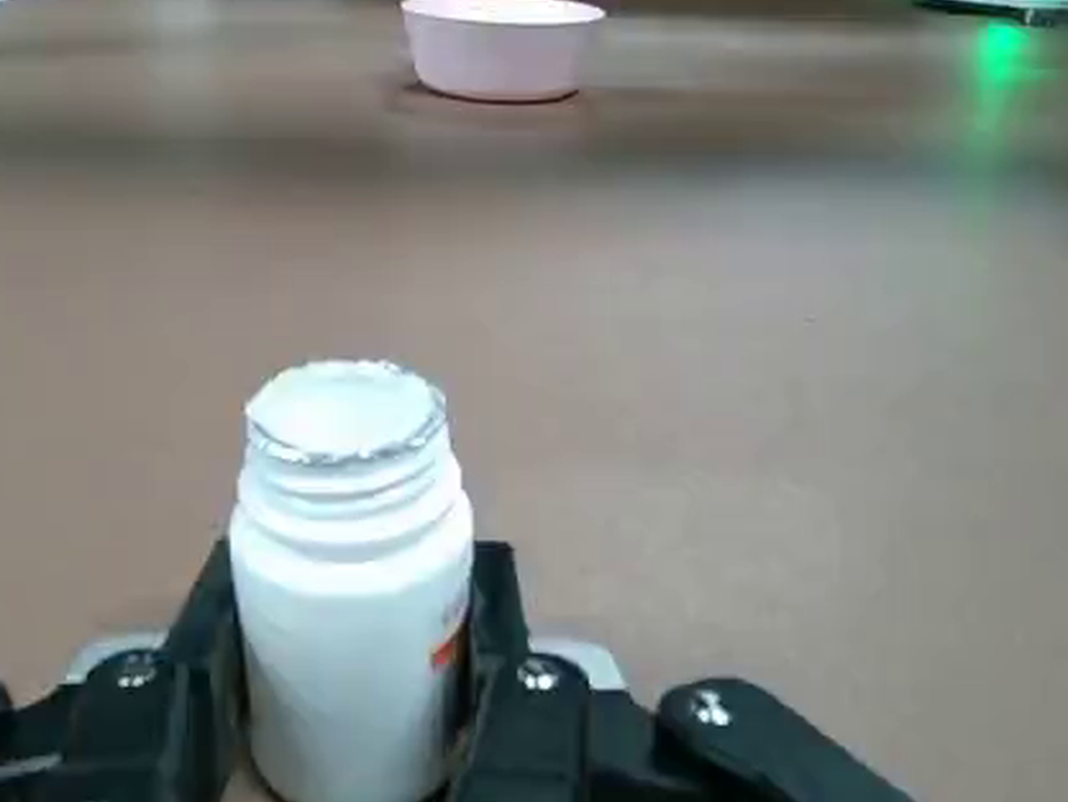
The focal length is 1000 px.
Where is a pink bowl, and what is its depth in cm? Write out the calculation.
Pixel: (480, 47)
Endpoints: (411, 48), (585, 48)
Size in pixels = 585 - 411 = 174 px
Physical size: about 9.9 cm
Depth = focal length * physical size / size in pixels = 1000 * 9.9 / 174 = 56.9 cm
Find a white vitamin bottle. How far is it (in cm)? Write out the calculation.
Pixel: (349, 536)
Endpoints: (236, 590), (467, 590)
Size in pixels = 467 - 236 = 231 px
Physical size: about 3.0 cm
Depth = focal length * physical size / size in pixels = 1000 * 3.0 / 231 = 13.0 cm
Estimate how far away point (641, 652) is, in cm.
16.9
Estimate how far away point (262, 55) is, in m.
0.673
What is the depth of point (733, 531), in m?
0.201
